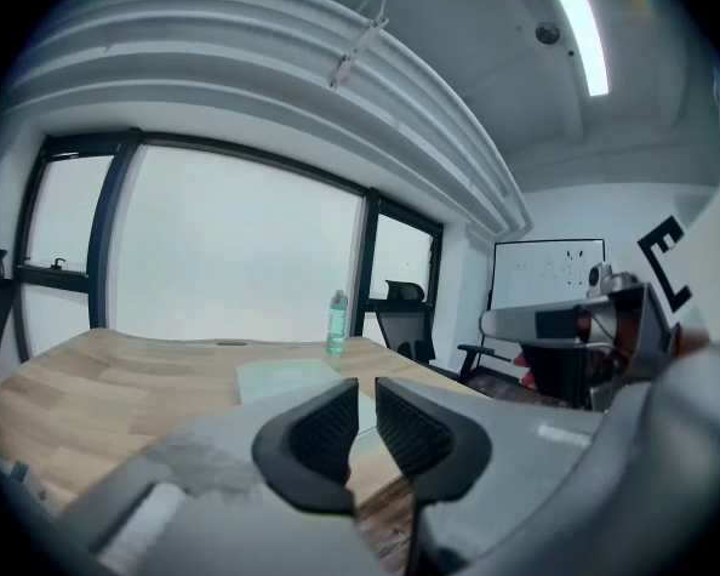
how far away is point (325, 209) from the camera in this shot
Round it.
118 cm
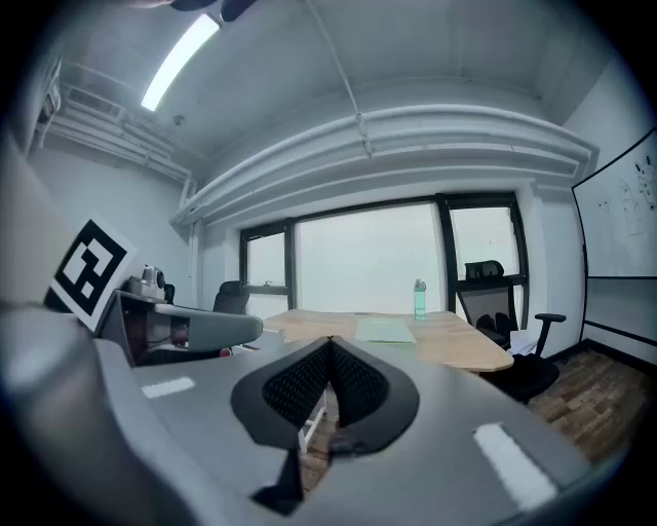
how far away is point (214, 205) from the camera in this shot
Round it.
165 cm
